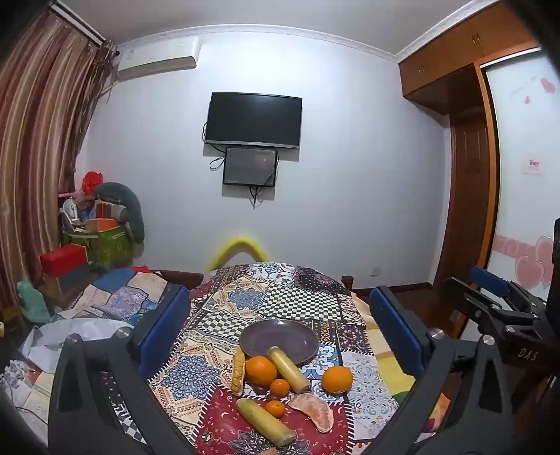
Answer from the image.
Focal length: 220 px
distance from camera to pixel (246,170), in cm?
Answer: Its depth is about 153.4 cm.
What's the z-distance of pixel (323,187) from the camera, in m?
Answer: Close to 1.698 m.
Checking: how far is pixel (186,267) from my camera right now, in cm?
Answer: Roughly 168.1 cm.
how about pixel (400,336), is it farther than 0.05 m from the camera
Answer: Yes.
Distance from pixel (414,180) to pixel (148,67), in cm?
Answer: Somewhere around 271.8 cm.
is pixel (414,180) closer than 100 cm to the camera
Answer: No.
